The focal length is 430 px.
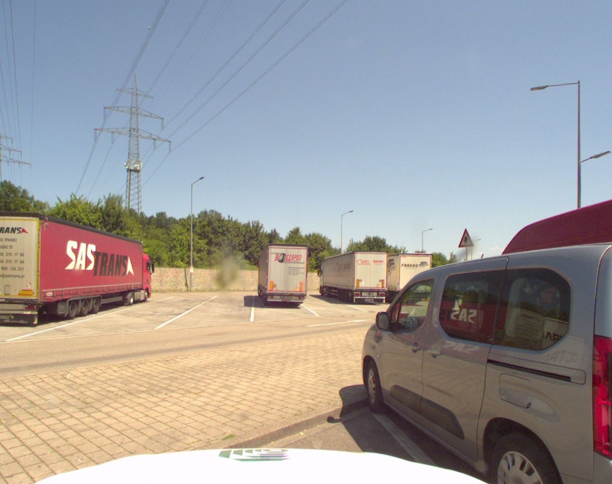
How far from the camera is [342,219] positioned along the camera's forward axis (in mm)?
71000

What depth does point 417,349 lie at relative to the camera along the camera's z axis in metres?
4.00

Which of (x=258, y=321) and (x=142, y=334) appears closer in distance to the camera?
(x=142, y=334)

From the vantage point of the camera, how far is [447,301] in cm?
373

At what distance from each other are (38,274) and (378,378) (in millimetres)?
13351

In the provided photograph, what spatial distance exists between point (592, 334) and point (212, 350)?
7359 mm

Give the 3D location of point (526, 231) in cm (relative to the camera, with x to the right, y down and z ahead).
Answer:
(338, -13, 731)

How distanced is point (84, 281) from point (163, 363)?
500 inches

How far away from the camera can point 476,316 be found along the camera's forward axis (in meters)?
3.20

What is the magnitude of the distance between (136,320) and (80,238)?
428cm

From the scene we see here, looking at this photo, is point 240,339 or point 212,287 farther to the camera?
point 212,287

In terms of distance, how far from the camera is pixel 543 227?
22.5 ft

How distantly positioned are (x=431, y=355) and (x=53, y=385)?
4.97 metres

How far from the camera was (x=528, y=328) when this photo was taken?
2.96m

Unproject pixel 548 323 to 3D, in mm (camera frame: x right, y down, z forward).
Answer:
(1361, 472, 2639)

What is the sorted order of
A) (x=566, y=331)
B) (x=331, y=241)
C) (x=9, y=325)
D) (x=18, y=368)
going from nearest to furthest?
(x=566, y=331) < (x=18, y=368) < (x=9, y=325) < (x=331, y=241)

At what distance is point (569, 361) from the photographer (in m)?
2.35

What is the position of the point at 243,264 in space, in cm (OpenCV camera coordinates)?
(-881, 305, 5740)

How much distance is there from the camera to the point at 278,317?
2056 cm

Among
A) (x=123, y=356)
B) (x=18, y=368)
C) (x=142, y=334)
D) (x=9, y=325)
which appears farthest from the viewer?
(x=9, y=325)

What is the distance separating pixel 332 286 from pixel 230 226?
67.0 feet

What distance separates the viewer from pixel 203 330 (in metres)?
14.5

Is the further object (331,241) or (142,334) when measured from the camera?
(331,241)
